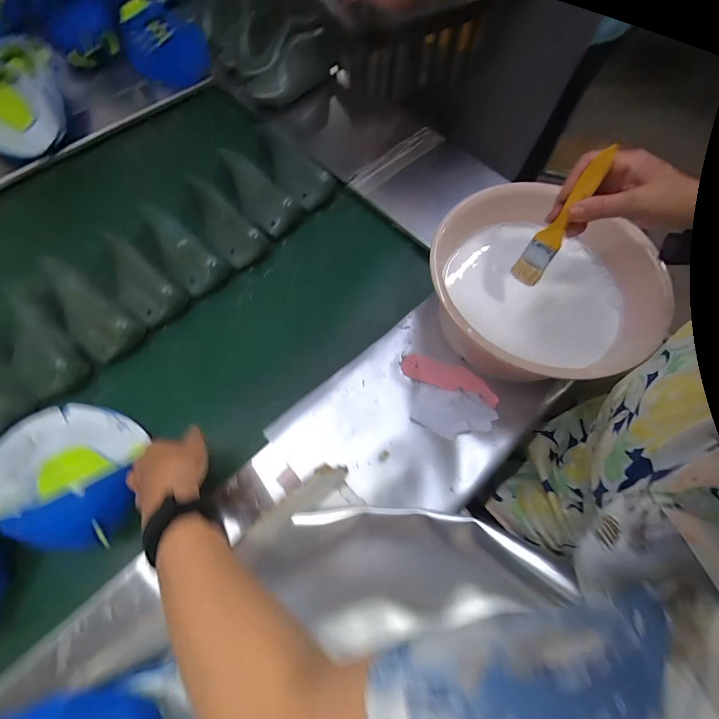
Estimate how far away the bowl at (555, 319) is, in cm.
50.4
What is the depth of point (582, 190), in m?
0.385
